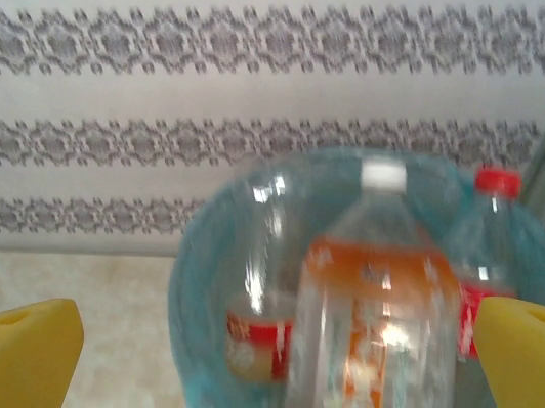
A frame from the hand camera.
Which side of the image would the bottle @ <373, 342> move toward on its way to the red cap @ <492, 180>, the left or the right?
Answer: Right.
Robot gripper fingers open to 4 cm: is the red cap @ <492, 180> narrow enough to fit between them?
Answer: Yep.
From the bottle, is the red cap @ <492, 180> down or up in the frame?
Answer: Up.
